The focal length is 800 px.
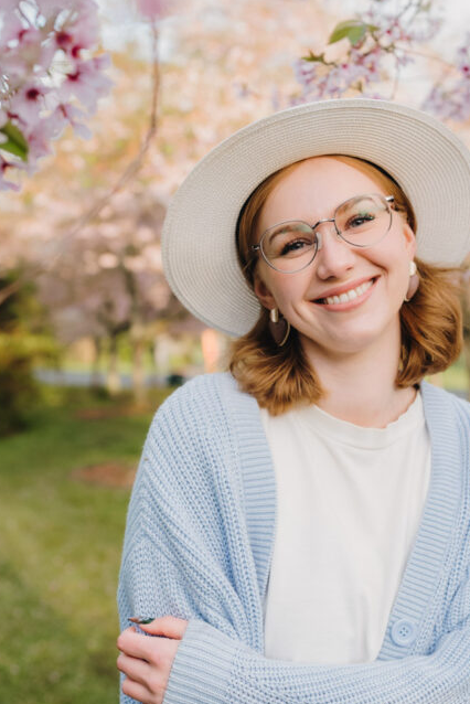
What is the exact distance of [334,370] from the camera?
1.70 m

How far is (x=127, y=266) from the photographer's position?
13.7 meters

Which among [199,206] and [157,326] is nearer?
[199,206]

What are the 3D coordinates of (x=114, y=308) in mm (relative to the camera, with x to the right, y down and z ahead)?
(-2722, -977, 18381)

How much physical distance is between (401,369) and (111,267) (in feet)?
48.2

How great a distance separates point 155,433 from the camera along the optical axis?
5.23ft

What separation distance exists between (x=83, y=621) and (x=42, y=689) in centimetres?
93

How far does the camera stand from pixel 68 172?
45.6ft

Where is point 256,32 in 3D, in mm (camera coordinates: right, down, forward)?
(288, -4121, 10493)

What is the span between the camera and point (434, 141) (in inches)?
68.1

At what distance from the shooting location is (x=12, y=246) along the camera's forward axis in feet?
53.5

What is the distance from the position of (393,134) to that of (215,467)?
0.80 m

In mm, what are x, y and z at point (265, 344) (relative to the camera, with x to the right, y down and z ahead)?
(71, -16, 1845)

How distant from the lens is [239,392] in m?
1.68

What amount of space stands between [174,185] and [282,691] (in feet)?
31.4

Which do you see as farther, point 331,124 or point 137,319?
point 137,319

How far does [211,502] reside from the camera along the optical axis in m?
1.51

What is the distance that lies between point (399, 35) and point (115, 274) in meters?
14.4

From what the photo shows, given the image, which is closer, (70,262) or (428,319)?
(428,319)

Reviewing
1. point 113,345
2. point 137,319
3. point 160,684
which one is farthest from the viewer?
point 113,345

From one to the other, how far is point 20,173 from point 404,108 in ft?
2.80

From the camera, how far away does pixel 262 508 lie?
4.95ft

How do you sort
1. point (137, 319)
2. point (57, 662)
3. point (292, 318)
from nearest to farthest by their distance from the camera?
point (292, 318) < point (57, 662) < point (137, 319)
